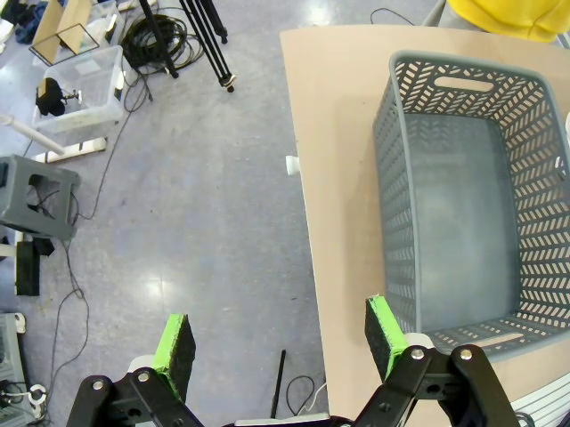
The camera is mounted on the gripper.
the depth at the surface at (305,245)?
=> ~1.242 m
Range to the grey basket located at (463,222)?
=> ~0.368 m
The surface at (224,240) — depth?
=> ~1.260 m
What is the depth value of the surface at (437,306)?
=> ~0.355 m
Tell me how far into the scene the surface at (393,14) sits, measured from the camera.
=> ~1.409 m
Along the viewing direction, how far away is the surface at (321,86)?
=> ~0.407 m
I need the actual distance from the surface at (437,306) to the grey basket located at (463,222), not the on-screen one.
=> ~0.111 m
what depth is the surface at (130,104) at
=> ~1.385 m
